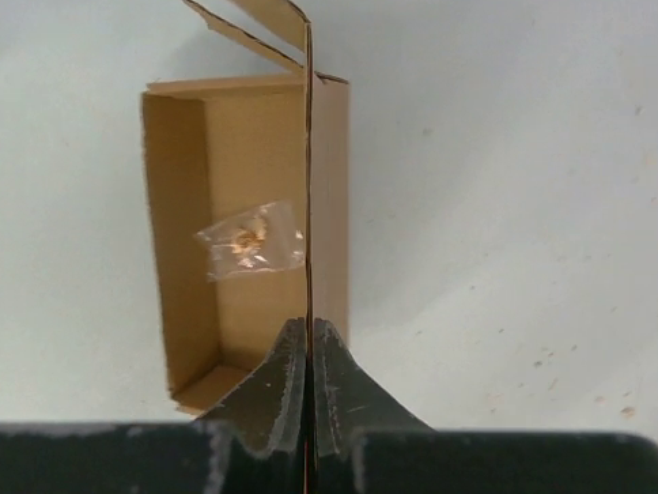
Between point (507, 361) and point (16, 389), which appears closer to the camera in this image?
point (16, 389)

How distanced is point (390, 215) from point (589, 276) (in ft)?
0.528

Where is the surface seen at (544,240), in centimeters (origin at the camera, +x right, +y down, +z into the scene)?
(15.8, -0.5, 39.3)

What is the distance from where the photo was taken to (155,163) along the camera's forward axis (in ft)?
1.018

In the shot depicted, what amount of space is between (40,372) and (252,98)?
0.769 ft

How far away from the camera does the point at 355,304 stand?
37.8 cm

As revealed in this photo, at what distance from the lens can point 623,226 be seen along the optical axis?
15.79 inches

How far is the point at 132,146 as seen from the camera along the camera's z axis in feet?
1.138

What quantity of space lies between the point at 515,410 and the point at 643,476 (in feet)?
1.335

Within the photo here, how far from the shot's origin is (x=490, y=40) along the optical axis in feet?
1.223

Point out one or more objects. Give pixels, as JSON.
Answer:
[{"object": "thin sheet", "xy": [309, 181]}, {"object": "small clear plastic bag", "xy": [248, 240]}]

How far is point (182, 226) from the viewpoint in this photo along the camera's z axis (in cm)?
33.2

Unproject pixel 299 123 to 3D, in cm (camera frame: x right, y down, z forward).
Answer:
(-1.8, -7.6, 32.7)

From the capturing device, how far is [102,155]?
0.346m

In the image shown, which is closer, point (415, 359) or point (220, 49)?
point (220, 49)

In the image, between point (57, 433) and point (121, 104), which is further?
point (121, 104)

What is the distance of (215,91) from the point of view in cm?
30.9

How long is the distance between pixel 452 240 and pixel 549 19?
168mm
